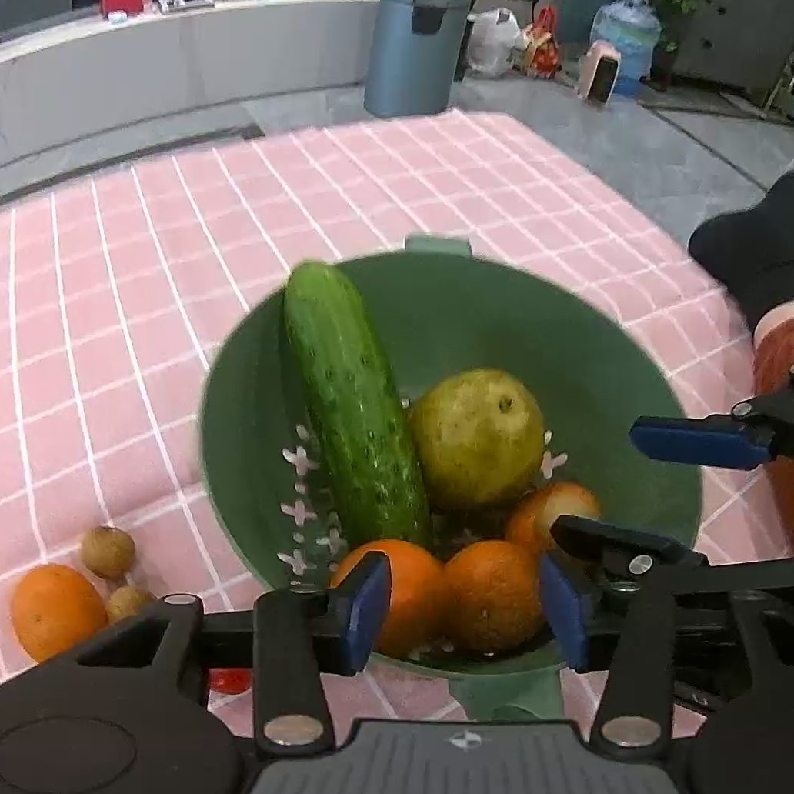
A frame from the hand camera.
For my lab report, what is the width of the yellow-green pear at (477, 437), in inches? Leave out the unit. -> 2.1
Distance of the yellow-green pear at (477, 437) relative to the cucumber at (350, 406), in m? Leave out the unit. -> 0.052
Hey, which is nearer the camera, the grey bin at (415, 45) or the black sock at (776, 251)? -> black sock
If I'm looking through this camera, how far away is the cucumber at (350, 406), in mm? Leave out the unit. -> 217
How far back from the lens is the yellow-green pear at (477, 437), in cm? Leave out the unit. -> 22.8
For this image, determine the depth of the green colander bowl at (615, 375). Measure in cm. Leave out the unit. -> 26.4
